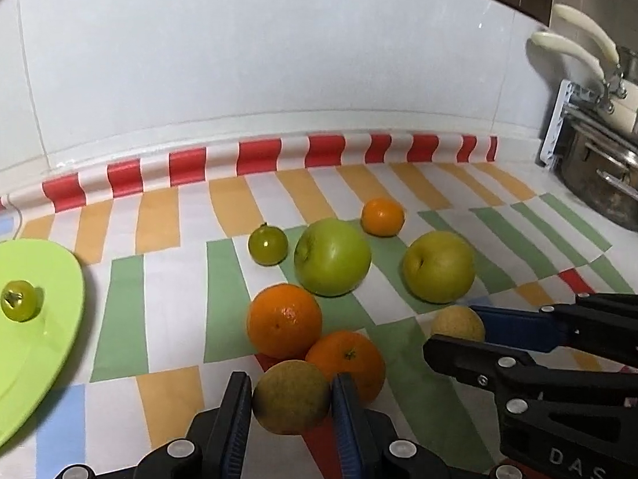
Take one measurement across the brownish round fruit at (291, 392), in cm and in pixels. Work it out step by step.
Real span ≈ 2.7 cm
Edges: (291, 360), (291, 435)
Apparent span = 435 - 360 = 75 px
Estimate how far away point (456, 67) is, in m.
0.356
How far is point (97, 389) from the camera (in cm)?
17.6
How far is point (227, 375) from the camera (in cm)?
19.0
